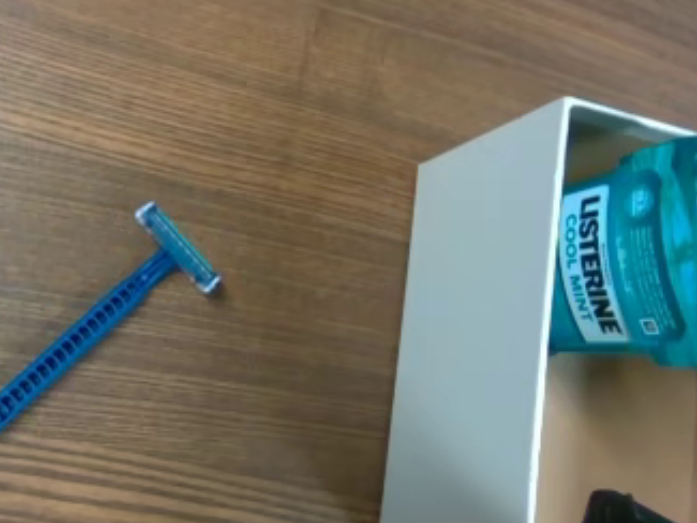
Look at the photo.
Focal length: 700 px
What distance separates the spot at (687, 58) from the camera (centimetres)? Answer: 43.3 centimeters
Which has the larger distance to the camera, the spot at (582, 483) or the spot at (206, 28)? Answer: the spot at (582, 483)
Let me know the depth of the spot at (678, 389). Measure in centimetres. Answer: 39.7 centimeters
What's the distance between the spot at (678, 389) and the spot at (206, 28) (centimetres)? Answer: 30.7 centimeters
